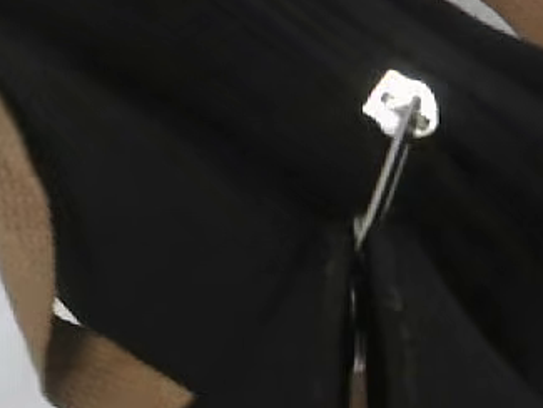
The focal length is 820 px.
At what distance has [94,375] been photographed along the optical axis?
0.27 metres

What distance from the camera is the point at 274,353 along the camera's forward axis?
87 millimetres

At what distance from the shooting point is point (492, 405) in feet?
0.25

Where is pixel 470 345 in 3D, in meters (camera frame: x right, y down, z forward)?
(0.021, 0.015, 0.086)

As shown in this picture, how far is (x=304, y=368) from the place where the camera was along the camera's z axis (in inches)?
3.27

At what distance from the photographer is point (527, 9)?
0.802 ft

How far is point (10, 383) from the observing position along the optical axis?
12.57 inches

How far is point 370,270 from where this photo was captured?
0.10 m

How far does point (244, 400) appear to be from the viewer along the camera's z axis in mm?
79

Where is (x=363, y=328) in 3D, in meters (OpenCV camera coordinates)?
(0.012, 0.016, 0.107)

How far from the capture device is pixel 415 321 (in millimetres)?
90
